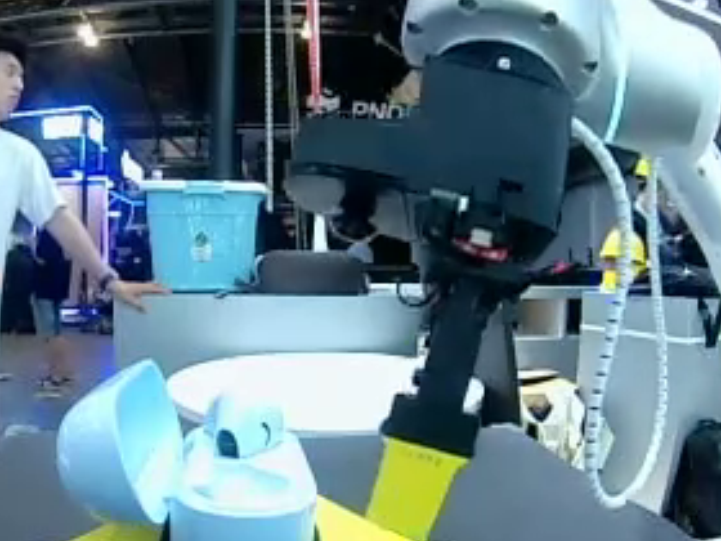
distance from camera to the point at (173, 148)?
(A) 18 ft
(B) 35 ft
A
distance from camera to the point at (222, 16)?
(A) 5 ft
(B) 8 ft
B
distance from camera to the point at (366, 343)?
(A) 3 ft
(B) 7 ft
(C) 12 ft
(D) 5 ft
D
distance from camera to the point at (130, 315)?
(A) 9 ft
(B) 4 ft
B
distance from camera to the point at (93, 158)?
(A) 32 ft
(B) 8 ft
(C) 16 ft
C
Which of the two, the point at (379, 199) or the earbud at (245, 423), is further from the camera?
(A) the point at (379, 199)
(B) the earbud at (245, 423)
A
